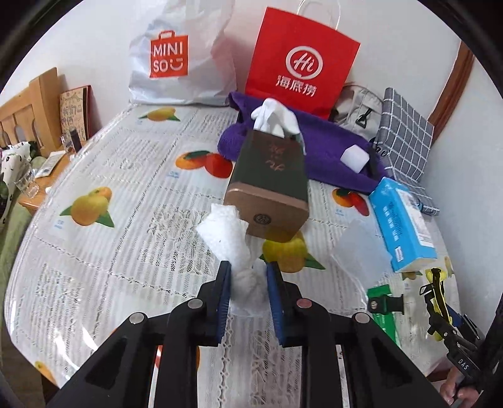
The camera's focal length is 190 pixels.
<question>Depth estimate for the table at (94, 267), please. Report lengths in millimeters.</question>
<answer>Somewhere near 144 mm.</answer>
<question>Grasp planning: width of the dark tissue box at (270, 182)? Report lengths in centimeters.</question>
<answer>That'd be about 8 cm.</answer>
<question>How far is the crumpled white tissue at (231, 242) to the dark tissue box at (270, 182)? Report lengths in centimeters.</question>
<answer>Around 7 cm, point to point.</answer>
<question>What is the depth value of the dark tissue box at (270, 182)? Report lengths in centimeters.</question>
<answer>It's roughly 18 cm from the lens.</answer>
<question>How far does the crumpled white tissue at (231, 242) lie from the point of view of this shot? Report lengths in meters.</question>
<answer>Somewhere near 0.14 m.</answer>
